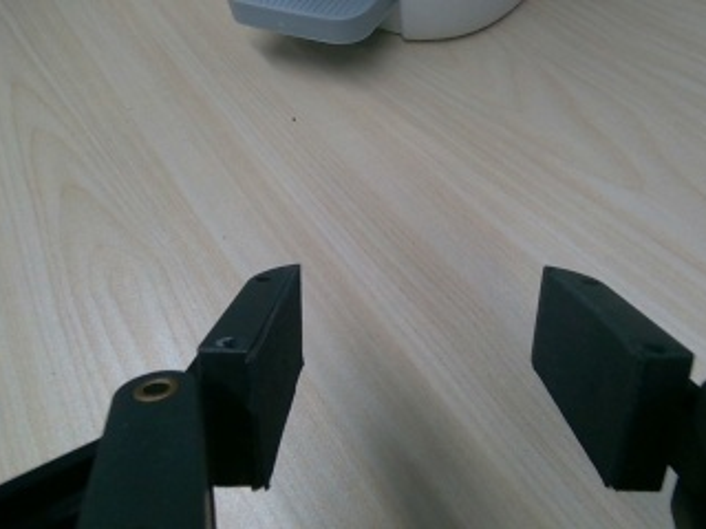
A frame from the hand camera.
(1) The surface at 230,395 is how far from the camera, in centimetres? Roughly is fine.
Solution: It's 7 centimetres away.
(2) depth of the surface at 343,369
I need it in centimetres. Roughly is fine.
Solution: Maybe 15 centimetres.
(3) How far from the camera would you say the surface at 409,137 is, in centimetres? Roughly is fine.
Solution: Looks like 19 centimetres.
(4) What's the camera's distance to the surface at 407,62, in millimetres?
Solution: 213 millimetres.
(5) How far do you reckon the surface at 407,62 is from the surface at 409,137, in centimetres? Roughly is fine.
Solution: It's about 5 centimetres.
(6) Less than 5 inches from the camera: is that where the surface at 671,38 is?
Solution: No.
